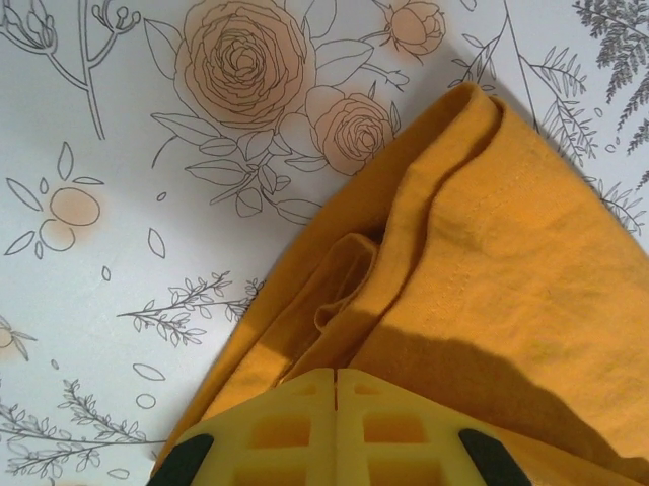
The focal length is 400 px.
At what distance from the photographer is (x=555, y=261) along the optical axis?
0.475 ft

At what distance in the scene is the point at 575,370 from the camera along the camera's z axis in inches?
6.18

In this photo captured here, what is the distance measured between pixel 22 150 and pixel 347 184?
0.309 feet

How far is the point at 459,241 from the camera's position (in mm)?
127

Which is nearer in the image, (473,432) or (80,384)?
(473,432)

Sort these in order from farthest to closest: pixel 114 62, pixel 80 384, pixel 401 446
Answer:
pixel 80 384
pixel 114 62
pixel 401 446

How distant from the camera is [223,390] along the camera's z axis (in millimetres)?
135

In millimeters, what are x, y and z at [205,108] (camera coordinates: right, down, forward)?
(-36, -40, 117)

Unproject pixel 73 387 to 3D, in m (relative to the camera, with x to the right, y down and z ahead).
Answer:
(-0.083, 0.047, 0.127)

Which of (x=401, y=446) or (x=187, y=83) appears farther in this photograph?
(x=187, y=83)

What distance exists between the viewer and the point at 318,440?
0.206 ft

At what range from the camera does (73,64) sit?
105mm

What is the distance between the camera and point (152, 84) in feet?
0.37

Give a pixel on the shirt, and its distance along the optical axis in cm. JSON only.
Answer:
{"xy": [507, 263], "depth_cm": 13.8}

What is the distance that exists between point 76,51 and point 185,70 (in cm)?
2.8

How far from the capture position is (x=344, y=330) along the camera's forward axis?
0.386 feet

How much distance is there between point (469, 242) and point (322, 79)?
2.76 inches

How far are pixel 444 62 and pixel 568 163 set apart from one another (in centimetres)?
6.8
